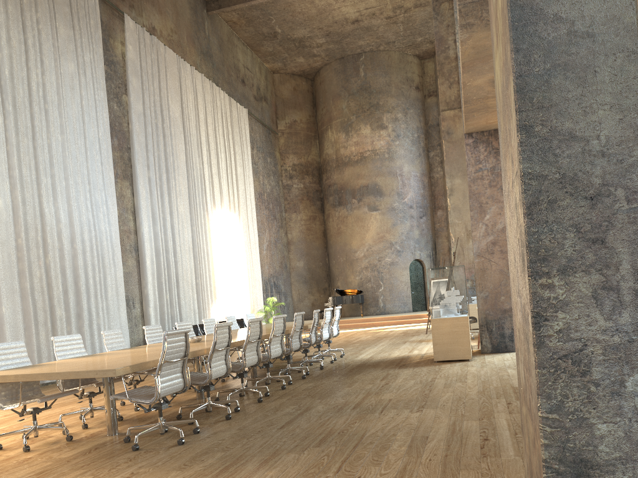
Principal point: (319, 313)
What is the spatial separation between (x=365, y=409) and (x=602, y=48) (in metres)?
4.23

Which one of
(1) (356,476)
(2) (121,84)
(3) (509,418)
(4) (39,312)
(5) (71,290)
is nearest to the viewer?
(1) (356,476)

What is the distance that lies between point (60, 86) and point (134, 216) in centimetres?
341

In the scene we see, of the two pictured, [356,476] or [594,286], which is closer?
[594,286]

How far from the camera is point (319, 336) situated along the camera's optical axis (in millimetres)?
10998

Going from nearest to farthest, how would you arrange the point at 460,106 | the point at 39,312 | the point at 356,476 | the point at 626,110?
the point at 626,110
the point at 356,476
the point at 39,312
the point at 460,106

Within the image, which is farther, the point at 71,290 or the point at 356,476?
the point at 71,290

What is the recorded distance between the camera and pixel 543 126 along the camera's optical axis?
2.11 meters

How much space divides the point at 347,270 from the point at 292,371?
15265 millimetres

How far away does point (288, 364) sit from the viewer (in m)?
8.57

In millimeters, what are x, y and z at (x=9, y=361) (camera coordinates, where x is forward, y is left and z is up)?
(5449, 3085, -488)

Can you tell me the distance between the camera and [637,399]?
6.76 feet

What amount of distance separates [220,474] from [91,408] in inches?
120

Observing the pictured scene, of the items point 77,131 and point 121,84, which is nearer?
point 77,131

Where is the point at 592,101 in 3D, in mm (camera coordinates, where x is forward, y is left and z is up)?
(2058, -1027, 797)

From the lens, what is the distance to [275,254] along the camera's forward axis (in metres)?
23.2

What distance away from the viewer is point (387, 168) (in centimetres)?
2338

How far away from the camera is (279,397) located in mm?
6900

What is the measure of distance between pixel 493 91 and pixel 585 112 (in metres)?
6.11

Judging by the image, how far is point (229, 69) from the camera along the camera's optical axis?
65.5 ft

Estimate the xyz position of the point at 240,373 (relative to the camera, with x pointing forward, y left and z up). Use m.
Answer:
(6.85, 0.98, -0.75)

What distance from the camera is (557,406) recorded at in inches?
84.2

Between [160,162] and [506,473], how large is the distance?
13.4m
